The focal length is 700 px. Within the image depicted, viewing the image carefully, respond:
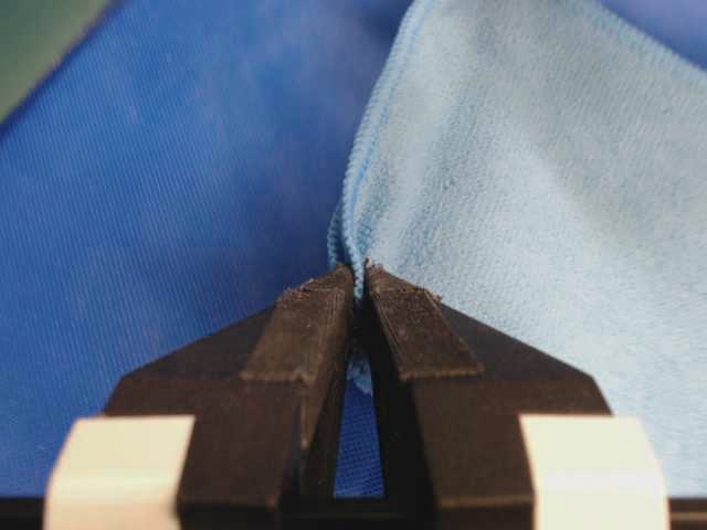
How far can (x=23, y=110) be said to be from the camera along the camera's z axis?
226 mm

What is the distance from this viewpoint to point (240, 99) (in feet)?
0.741

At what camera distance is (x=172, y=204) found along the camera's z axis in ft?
0.693

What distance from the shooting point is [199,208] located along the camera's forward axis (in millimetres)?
211

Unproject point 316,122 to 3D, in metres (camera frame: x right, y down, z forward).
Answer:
(-0.008, -0.044, 0.222)

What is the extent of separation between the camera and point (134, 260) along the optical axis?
204 mm

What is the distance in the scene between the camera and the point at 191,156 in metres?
0.218

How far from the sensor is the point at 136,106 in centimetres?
22.6

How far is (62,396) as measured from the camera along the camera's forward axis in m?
0.189

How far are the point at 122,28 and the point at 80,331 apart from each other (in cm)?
10.8

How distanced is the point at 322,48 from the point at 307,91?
18 mm

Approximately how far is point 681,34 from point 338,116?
0.385ft

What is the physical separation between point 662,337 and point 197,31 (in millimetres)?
174

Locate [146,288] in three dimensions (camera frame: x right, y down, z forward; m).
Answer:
(-0.056, 0.008, 0.201)

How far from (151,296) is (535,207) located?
111 millimetres

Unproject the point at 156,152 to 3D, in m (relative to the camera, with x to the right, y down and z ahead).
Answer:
(-0.058, -0.034, 0.219)

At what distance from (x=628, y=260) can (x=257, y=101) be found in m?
0.122

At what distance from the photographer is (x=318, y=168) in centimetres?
21.6
